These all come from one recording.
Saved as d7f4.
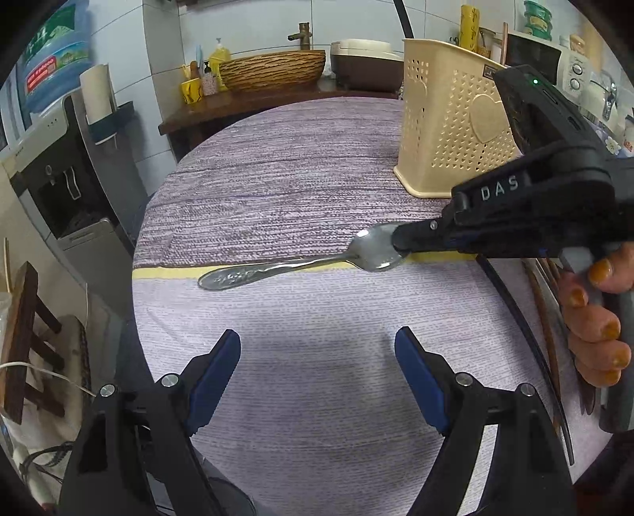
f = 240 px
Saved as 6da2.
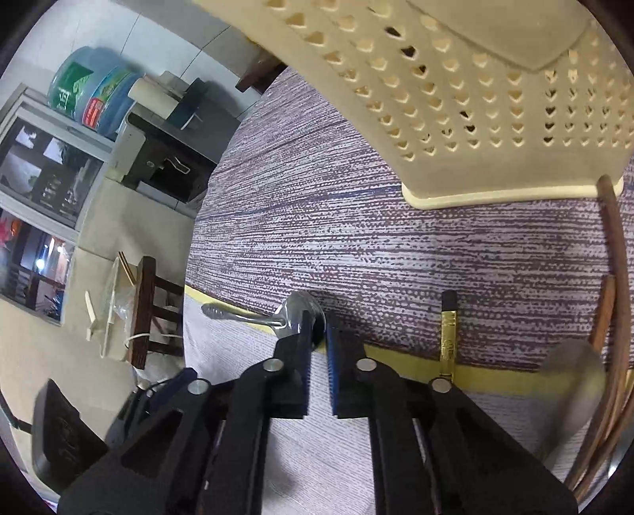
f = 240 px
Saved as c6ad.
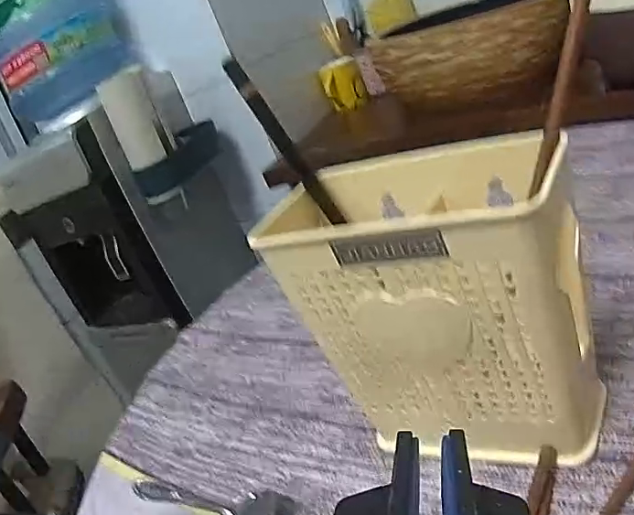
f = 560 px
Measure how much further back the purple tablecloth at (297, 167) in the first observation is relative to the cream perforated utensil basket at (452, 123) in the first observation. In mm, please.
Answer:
102mm
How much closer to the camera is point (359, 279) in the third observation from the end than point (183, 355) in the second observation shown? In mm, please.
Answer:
300mm
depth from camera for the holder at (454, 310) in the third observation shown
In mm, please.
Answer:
227mm
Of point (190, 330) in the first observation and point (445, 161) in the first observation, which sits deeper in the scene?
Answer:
Point (445, 161) in the first observation
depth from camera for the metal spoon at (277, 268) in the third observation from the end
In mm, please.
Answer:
169mm
